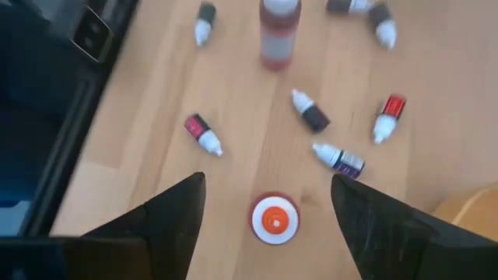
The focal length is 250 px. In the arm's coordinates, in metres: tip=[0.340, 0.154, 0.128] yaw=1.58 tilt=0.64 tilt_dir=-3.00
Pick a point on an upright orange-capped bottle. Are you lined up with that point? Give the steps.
Upright orange-capped bottle: at (274, 220)
Spot straight below the gripper: (273, 197)
Gap right in the image ≈ 0.001 m
Gap up in the image ≈ -0.021 m
Image right, in the arm's axes = (cos(yaw), sin(yaw)) = (cos(1.58), sin(1.58)) = (-0.009, 1.000)
Image up, in the arm's axes = (-sin(yaw), cos(yaw)) = (-1.000, -0.009)
Move = gap right × image right + gap up × image up = 0.001 × (-0.009, 1.000) + (-0.021) × (-1.000, -0.009) = (0.021, 0.001) m
Target = tip + move = (0.340, 0.154) + (0.021, 0.001) = (0.361, 0.155) m
Distance to move = √(0.021² + 0.001²) = 0.021 m
Lined up (within 0.02 m)? 0.021 ≥ 0.02, so no
